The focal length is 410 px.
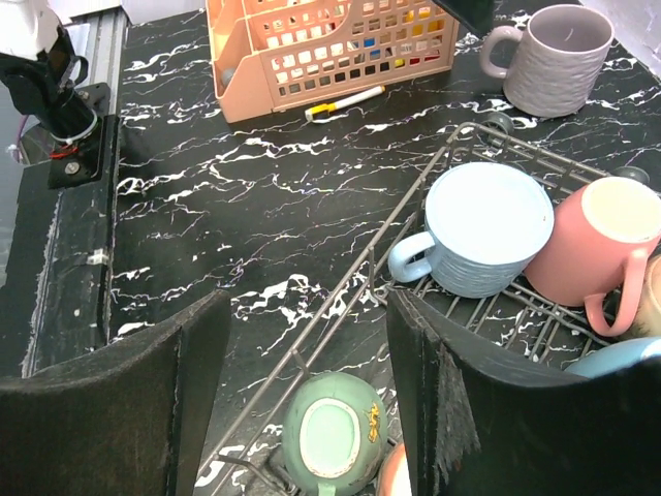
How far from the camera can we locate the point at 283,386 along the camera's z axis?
373 millimetres

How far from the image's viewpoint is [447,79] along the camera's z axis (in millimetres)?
550

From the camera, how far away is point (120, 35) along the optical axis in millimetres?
699

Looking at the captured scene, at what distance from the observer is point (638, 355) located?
0.248 m

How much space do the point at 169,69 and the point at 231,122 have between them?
0.177 meters

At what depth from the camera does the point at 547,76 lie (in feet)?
1.486

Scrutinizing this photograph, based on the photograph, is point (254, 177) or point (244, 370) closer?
point (244, 370)

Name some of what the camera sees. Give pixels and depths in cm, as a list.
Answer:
- orange organiser (331, 47): 49.6 cm

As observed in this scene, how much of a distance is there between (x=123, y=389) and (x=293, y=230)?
38.8 cm

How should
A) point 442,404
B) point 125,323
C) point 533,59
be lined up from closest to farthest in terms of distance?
point 442,404
point 125,323
point 533,59

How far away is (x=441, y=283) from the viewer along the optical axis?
1.250 feet

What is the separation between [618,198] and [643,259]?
0.048 m

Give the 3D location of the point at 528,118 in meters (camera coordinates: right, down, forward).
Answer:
(0.245, -0.166, 0.500)

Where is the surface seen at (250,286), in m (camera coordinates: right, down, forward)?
(-0.085, 0.037, 0.427)

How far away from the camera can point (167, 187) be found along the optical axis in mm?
509

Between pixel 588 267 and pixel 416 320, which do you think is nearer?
pixel 416 320

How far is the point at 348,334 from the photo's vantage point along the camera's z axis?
391 millimetres

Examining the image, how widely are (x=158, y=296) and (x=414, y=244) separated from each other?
0.278 meters
